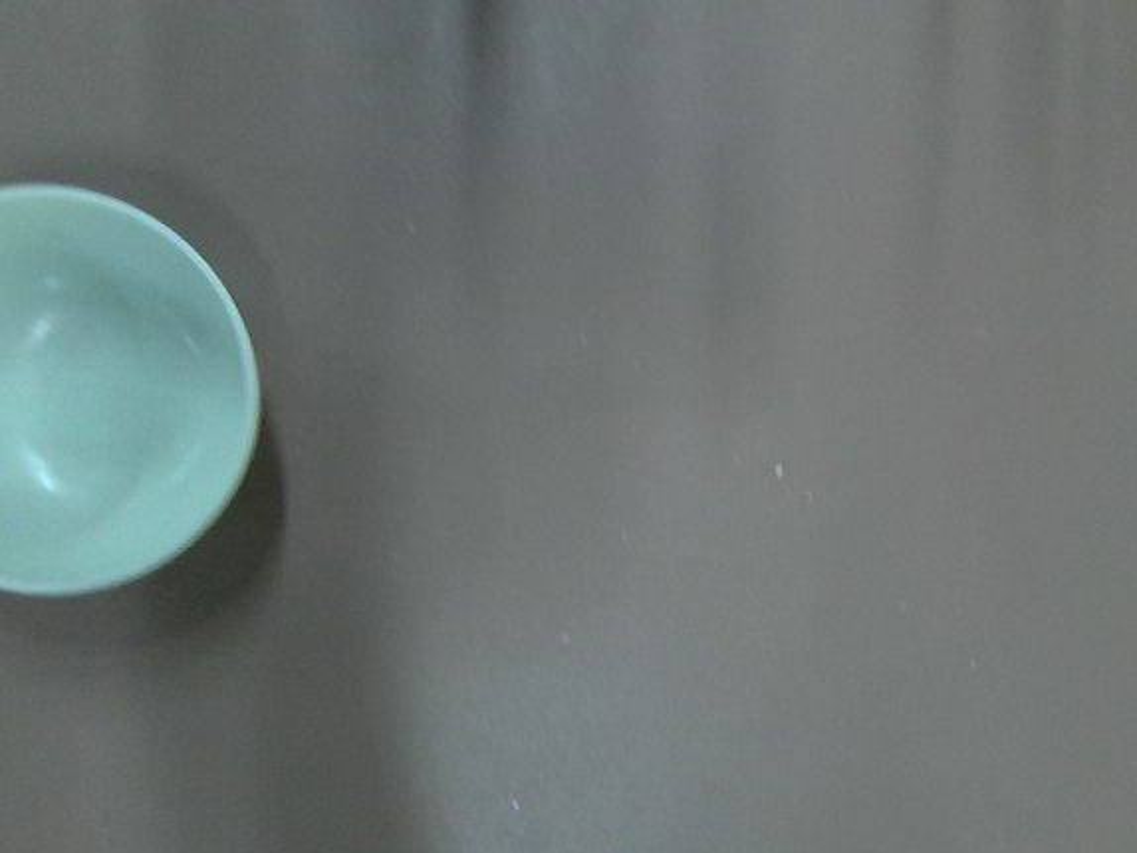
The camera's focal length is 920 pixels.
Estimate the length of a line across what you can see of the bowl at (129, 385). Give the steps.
Actual span ≈ 12.7 cm
Opposite edges: (129, 205), (129, 580)
Apparent span = 580 − 205 = 375 px
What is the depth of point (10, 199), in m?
0.306
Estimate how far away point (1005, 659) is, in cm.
41.0
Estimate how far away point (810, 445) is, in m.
0.397
